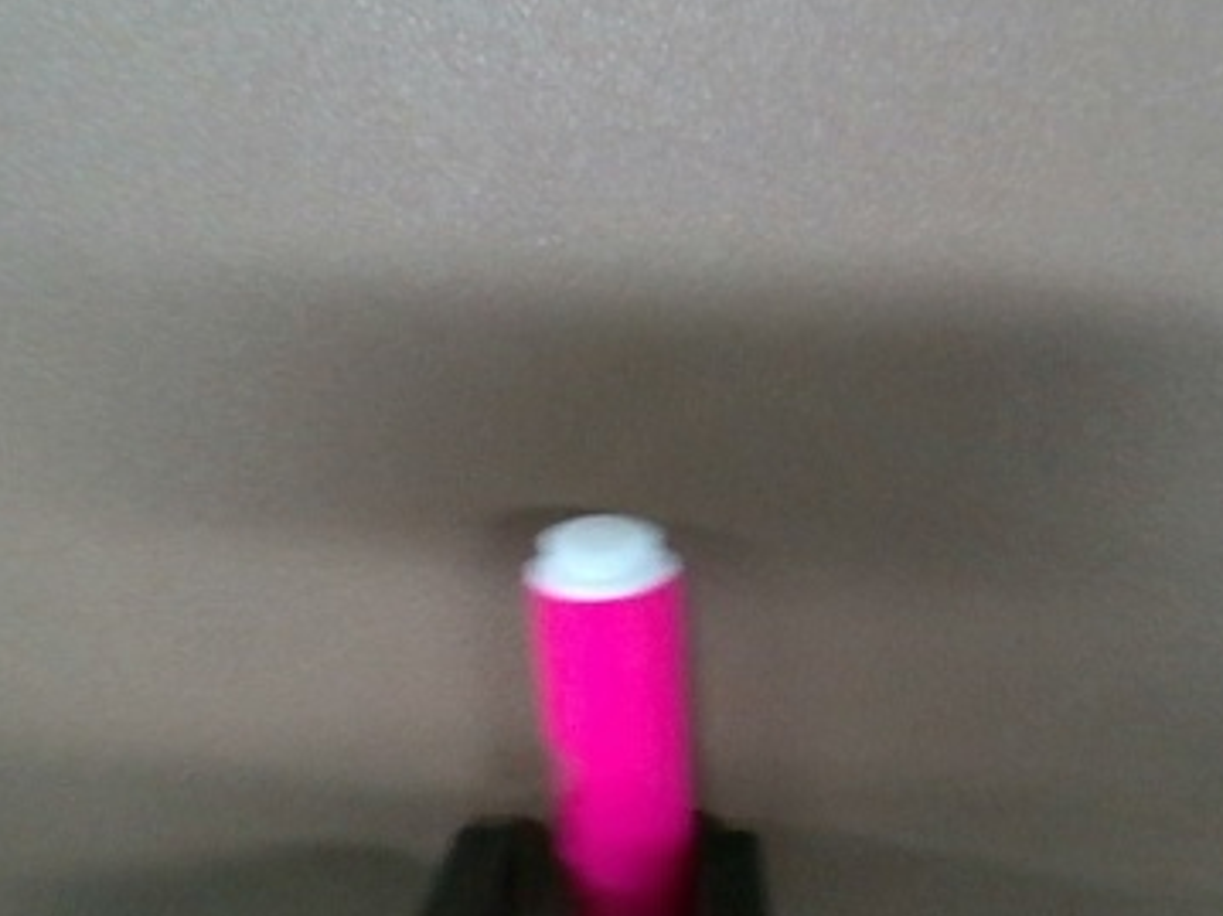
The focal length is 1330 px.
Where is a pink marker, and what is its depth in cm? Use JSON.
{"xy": [601, 583], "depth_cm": 13.7}
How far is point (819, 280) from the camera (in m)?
0.146
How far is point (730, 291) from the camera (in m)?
0.146
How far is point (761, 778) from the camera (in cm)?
15.8
